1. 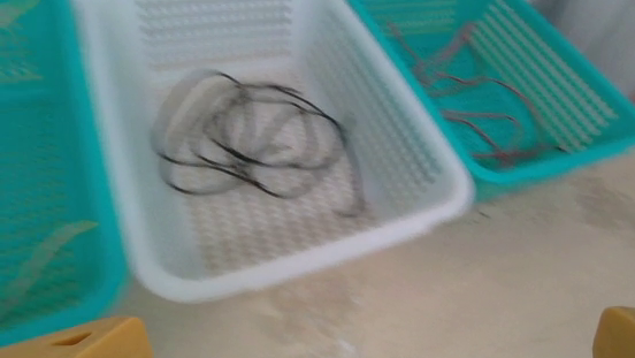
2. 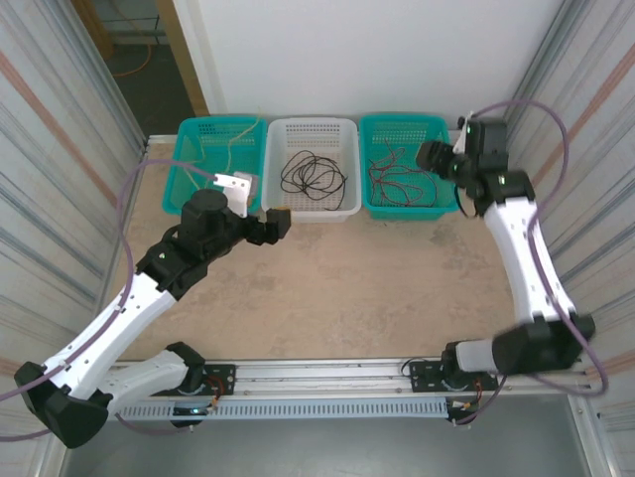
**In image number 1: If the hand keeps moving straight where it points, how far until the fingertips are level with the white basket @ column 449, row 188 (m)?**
Estimated 0.269 m.

